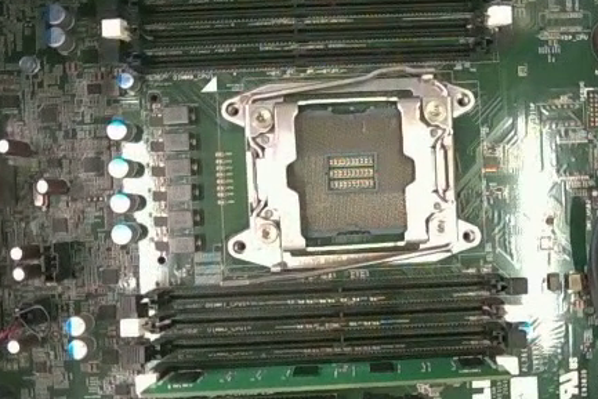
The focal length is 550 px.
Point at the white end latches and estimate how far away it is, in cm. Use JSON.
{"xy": [130, 327], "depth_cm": 20.4}
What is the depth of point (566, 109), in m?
0.225
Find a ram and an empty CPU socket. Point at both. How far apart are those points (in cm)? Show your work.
Ram: pixel (330, 373), depth ≈ 20.8 cm
Empty CPU socket: pixel (350, 171), depth ≈ 22.1 cm
Gap across the image ≈ 7.8 cm
Depth gap = 22.1 - 20.8 = 1.3 cm
Distance = √(gap across the image² + depth gap²) = √(7.8² + 1.3²) = 7.9 cm
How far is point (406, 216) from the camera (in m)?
0.220
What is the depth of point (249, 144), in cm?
21.9
